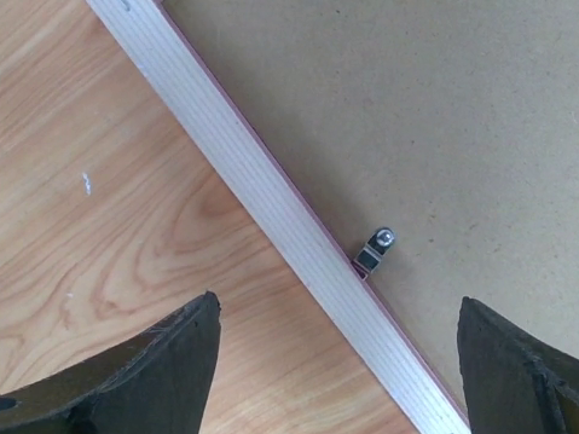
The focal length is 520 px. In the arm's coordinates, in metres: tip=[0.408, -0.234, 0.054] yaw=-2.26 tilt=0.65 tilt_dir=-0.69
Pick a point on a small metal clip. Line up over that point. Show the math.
Small metal clip: pixel (365, 262)
Going straight down, the gripper lands at: (337, 271)
Gap right in the image ≈ 0.010 m
Gap up in the image ≈ 0.004 m
Image right, in the arm's axes = (cos(yaw), sin(yaw)) = (cos(-2.26), sin(-2.26)) = (-0.636, -0.772)
Image up, in the arm's axes = (-sin(yaw), cos(yaw)) = (0.772, -0.636)
Move = gap right × image right + gap up × image up = 0.010 × (-0.636, -0.772) + 0.004 × (0.772, -0.636) = (-0.003, -0.010) m
New position = tip + move = (0.408, -0.234) + (-0.003, -0.010) = (0.405, -0.244) m
Length of the move = √((-0.003)² + (-0.010)²) = 0.010 m
Already lined up (within 0.02 m)? 0.010 < 0.02, so yes
